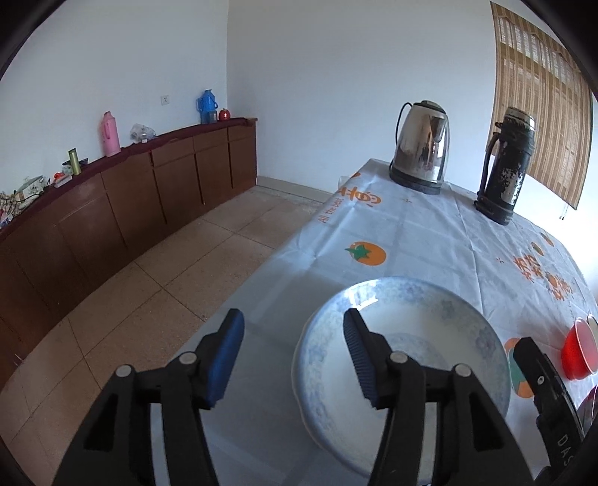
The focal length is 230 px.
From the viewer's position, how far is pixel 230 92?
201.1 cm

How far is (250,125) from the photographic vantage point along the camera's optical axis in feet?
6.636

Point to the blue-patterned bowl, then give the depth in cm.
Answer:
(441, 337), 16.8 cm

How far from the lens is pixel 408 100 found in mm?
1291

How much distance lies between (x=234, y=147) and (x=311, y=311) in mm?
2164

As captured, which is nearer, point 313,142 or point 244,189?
point 313,142

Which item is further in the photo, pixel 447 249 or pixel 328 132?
pixel 328 132

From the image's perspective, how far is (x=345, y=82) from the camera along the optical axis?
1455 millimetres

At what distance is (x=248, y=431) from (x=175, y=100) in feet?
7.910

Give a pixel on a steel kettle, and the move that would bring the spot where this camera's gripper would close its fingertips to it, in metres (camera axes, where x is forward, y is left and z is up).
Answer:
[421,146], offset (0.339, -0.330, 0.316)

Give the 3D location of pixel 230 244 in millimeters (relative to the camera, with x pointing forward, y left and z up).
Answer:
(1674, 468, 87)

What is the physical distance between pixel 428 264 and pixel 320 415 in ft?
0.873

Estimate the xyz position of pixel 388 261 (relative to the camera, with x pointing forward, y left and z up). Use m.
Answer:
(0.292, -0.130, -0.008)

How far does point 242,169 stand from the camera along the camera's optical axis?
2.235 m

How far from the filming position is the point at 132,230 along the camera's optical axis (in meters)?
1.395

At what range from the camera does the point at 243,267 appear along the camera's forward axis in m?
1.482

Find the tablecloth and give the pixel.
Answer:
(430, 232)

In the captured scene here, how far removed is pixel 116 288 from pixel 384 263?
167.9cm

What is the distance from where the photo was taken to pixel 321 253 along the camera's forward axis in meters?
0.299

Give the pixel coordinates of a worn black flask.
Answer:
(506, 165)

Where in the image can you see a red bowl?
[579,351]

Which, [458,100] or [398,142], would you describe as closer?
[398,142]
